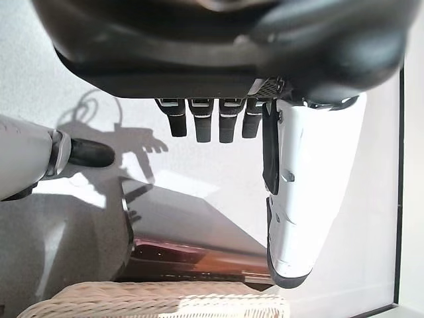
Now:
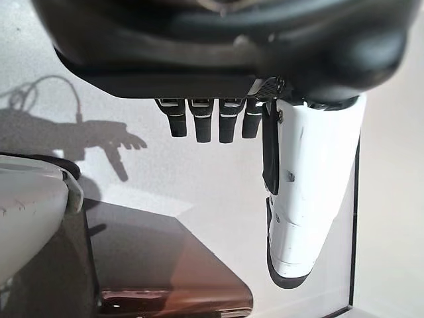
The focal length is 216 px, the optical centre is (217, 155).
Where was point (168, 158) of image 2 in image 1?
[190, 141]
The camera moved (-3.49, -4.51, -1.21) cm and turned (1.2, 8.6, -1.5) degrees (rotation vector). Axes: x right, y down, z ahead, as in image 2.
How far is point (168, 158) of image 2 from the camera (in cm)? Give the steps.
Match in image 1: (190, 141)
Lens distortion: small
Corrected for the turn = (190, 141) rotated by (-1.2, -8.6, 1.5) degrees = (157, 144)
Shift in y = 144 − 158 = -14 px
Pixels from centre = 144 − 155 = -11 px
Depth = (focal length × move down − pixels from centre × move ahead) ÷ shift = (216 × (-4.51) − (-11) × (-1.21)) ÷ (-14) = (-974.16 − 13.31) ÷ (-14) = -987.47 ÷ (-14) = 70.5 cm
